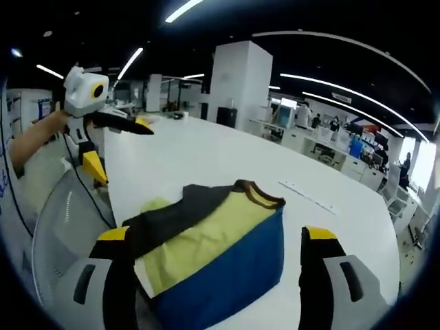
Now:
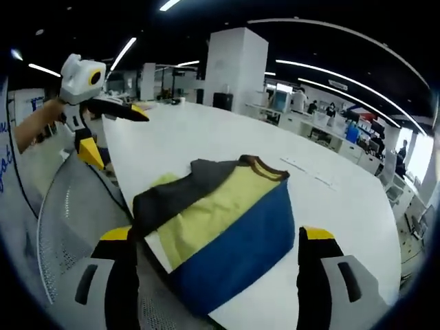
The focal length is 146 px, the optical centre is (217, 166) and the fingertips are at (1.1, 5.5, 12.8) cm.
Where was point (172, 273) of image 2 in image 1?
[154, 298]
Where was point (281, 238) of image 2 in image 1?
[269, 272]
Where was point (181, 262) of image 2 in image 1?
[163, 290]
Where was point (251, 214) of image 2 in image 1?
[241, 246]
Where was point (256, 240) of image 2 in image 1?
[241, 274]
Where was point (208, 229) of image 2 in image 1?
[193, 260]
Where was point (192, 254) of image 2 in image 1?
[174, 283]
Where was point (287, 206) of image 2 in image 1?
[280, 237]
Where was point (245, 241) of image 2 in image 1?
[229, 275]
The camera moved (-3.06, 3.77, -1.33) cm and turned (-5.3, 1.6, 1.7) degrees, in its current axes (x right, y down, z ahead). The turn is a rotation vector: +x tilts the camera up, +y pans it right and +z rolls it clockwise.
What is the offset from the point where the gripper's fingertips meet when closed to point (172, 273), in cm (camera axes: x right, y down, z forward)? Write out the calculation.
Match in image 1: (154, 298)
Lens distortion: too large to triangulate
Depth by eye ≈ 17.4 cm
Right of the camera ≈ -6.9 cm
Down from the camera ≈ 16.7 cm
From the fingertips = (right, down, depth) − fingertips = (-6.9, 16.7, 17.4) − (1.1, 5.5, 12.8) = (-8.0, 11.2, 4.6) cm
Is that point where the fingertips would close? no
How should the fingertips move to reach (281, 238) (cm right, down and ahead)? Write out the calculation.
Match in image 1: (269, 272)
Lens distortion: too large to triangulate
Depth by eye ≈ 24.5 cm
Right of the camera ≈ 12.8 cm
Down from the camera ≈ 14.4 cm
From the fingertips = (right, down, depth) − fingertips = (12.8, 14.4, 24.5) − (1.1, 5.5, 12.8) = (11.7, 8.9, 11.7) cm
Is that point where the fingertips would close? no
